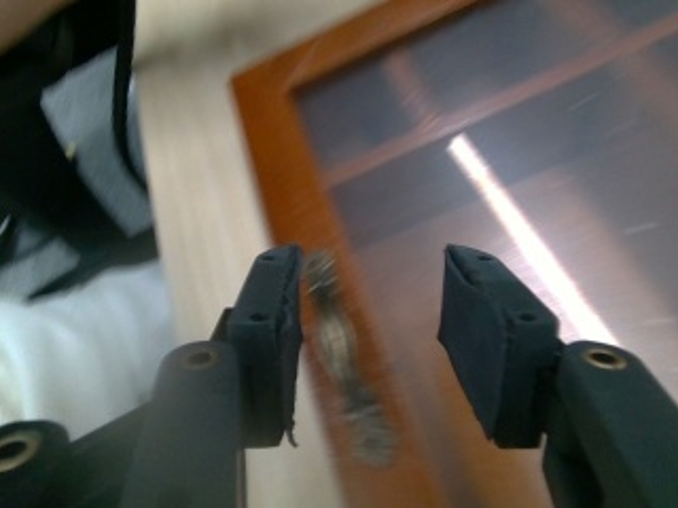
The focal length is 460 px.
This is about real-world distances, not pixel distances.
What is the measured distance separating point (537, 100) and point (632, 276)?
91 millimetres

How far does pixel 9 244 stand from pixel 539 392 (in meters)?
1.70

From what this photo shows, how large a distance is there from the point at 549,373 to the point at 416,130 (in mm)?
168

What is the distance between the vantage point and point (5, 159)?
356 mm

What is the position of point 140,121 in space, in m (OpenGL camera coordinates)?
(-0.131, 0.088, -0.301)

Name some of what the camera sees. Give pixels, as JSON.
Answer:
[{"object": "small metal clasp", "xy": [344, 352]}]

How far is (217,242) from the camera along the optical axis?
0.776 ft

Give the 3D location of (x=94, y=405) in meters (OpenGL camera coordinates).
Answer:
(-0.138, -0.086, -0.257)

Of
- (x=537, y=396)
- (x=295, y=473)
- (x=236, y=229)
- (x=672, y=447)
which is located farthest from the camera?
(x=236, y=229)

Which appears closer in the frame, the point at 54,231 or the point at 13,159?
the point at 13,159

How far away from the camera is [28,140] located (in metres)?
0.35

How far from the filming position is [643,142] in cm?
19.2

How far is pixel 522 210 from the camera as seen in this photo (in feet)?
0.63

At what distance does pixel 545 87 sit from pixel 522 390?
182mm

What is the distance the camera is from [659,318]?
161 millimetres

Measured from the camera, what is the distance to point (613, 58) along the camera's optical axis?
208 millimetres

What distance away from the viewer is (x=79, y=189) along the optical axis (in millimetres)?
410

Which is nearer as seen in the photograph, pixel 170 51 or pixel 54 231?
pixel 170 51
